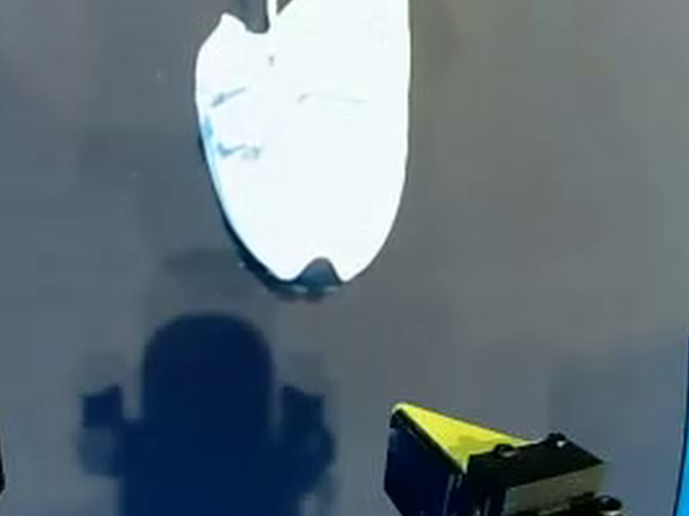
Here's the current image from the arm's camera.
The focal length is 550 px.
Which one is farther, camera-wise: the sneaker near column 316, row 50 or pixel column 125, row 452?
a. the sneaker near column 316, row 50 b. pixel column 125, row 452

b

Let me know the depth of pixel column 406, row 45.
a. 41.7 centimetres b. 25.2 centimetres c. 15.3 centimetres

b

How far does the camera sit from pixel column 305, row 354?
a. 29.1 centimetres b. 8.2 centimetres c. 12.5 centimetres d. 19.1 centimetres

a

